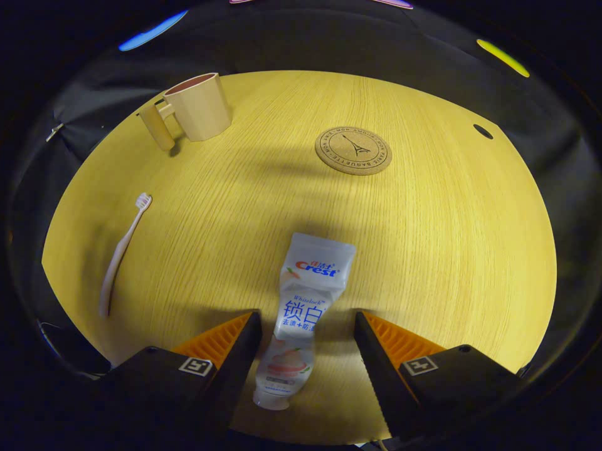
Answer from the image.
In terms of distance to the camera, between the spot at (224, 250) and the spot at (313, 188) the larger belongs to the spot at (313, 188).
The nearer to the camera, of the desktop @ (455, 250) and the cup @ (197, 109), is the desktop.
Relative to the camera, the spot at (152, 265) sits at a depth of 6.2in.
In camera coordinates, the spot at (213, 104) has a depth of 7.6in.
When the spot at (206, 203) and the spot at (226, 89) are compared by distance to the camera, the closer is the spot at (206, 203).
The spot at (288, 165) lies at roughly 8.0in from the camera.
The vector from the spot at (224, 250) to the cup @ (197, 109) has a length of 7.7in.
The desktop @ (455, 250) lies at a distance from the spot at (226, 89) of about 20.0in.
